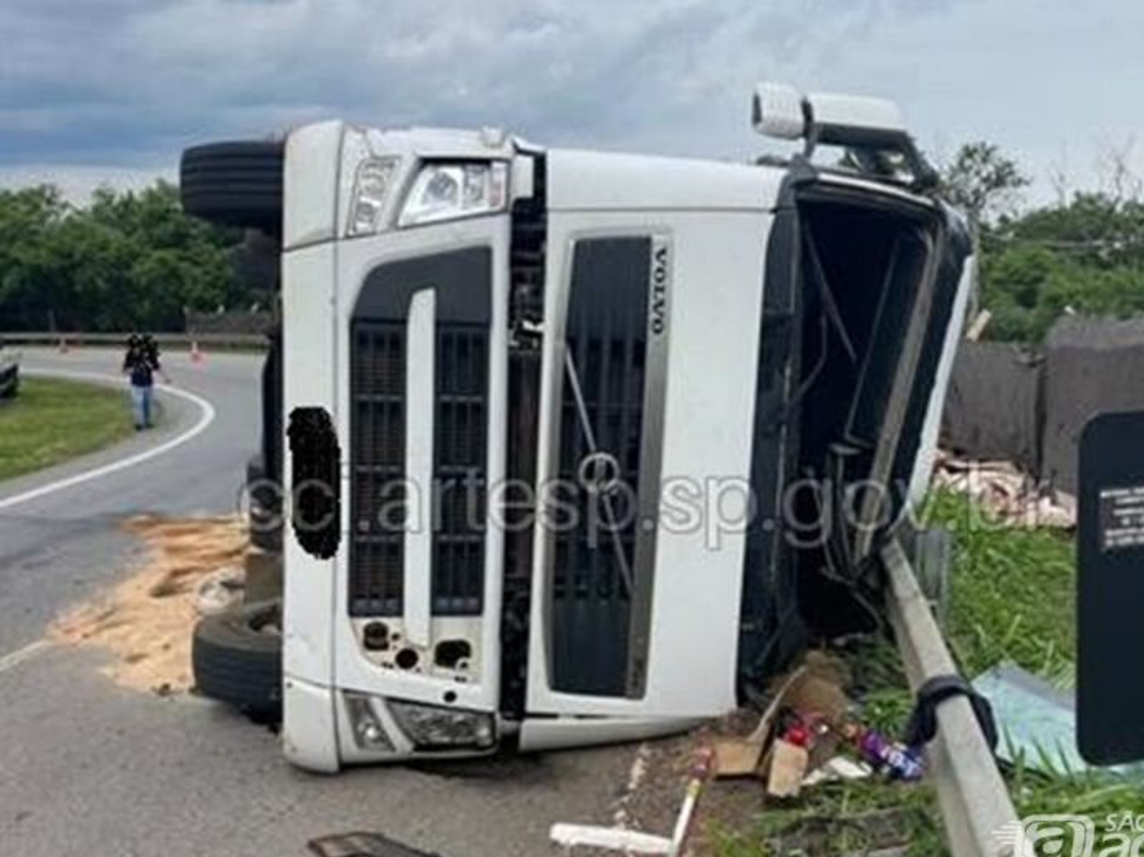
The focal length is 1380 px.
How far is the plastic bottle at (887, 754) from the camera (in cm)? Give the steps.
Opposite edges: (853, 742), (921, 772)
Actual span: about 23.0 cm
Span in pixels = sqrt((921 - 853)^2 + (772 - 742)^2) = 74 px
Depth = focal length * actual span / span in pixels = 1380 * 23.0 / 74 = 428.9 cm
